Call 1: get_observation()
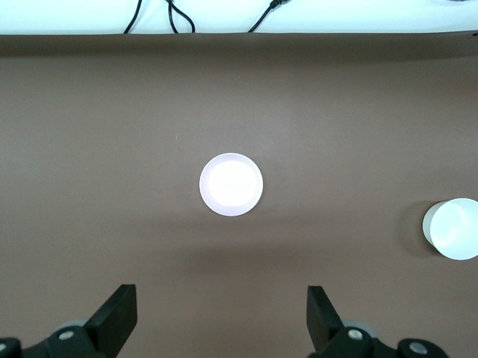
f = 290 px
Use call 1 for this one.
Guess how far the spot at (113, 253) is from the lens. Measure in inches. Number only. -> 23.4
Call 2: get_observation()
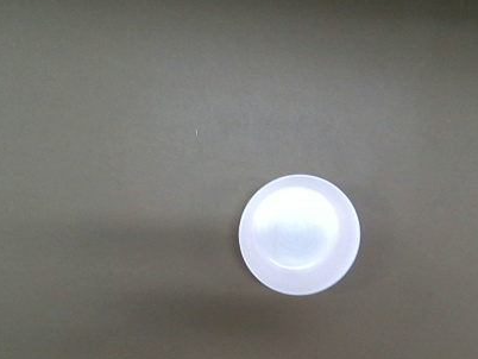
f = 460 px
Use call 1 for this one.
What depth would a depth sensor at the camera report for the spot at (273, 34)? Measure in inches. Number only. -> 22.8
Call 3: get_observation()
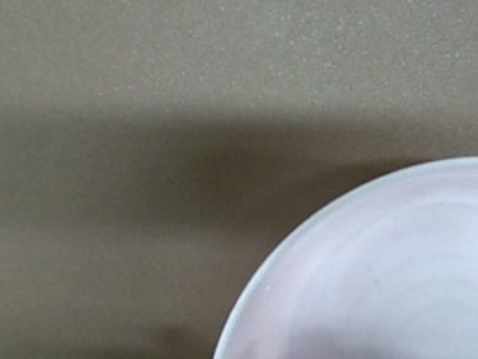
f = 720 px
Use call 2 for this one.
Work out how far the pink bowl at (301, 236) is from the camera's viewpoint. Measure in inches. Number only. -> 19.2
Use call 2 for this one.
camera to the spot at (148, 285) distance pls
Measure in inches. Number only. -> 19.4
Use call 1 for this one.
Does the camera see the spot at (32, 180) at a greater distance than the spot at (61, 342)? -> yes
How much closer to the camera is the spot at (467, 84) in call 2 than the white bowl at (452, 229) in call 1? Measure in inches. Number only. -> 3.6
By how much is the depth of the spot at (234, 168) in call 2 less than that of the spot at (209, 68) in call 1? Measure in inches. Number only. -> 3.5
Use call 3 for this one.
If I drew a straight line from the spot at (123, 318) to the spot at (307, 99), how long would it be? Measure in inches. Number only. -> 3.1
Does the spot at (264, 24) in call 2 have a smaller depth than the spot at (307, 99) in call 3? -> no
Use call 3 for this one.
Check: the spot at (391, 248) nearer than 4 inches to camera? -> no
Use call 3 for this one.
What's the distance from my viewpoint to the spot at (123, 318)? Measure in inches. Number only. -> 8.0
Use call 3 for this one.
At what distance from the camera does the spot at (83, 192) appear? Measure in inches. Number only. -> 7.8
